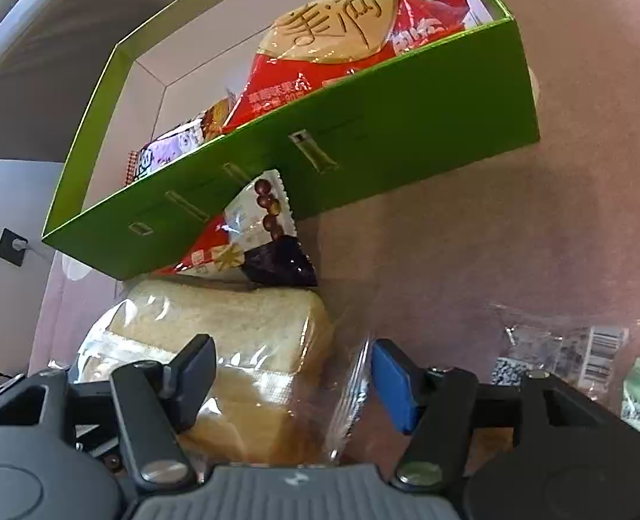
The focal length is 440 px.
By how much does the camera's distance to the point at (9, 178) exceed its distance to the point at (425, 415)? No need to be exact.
~0.90 m
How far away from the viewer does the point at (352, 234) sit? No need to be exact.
~0.20 m
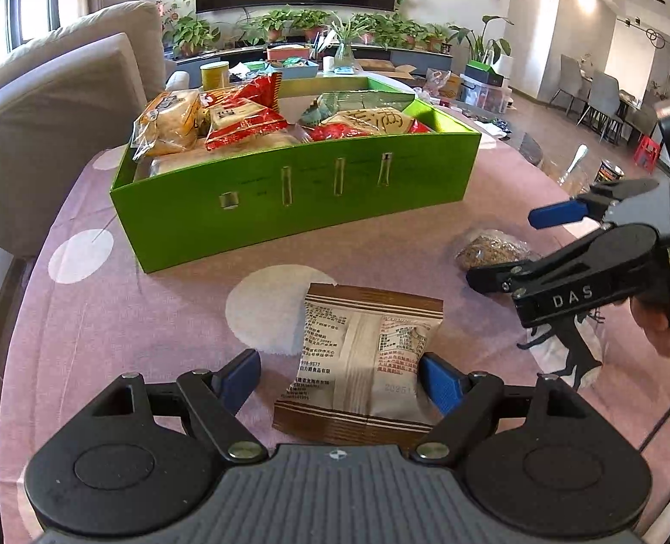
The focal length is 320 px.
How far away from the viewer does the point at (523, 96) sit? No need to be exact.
~3.31 m
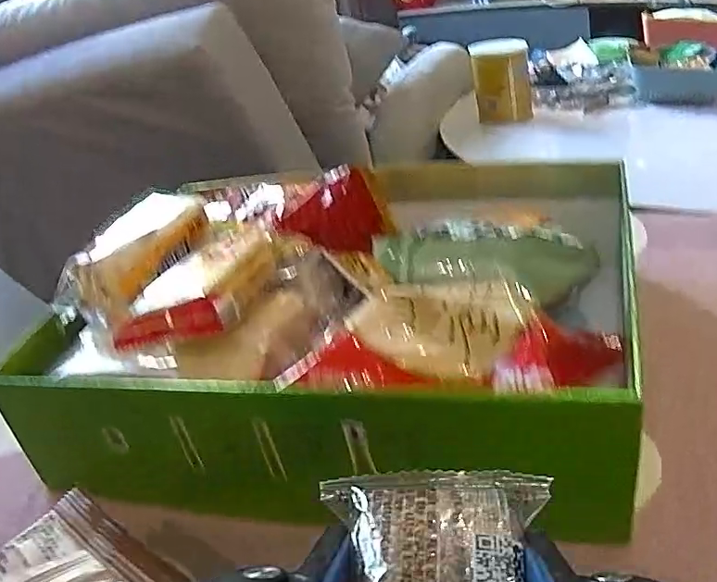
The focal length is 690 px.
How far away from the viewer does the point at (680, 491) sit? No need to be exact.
~0.23 m
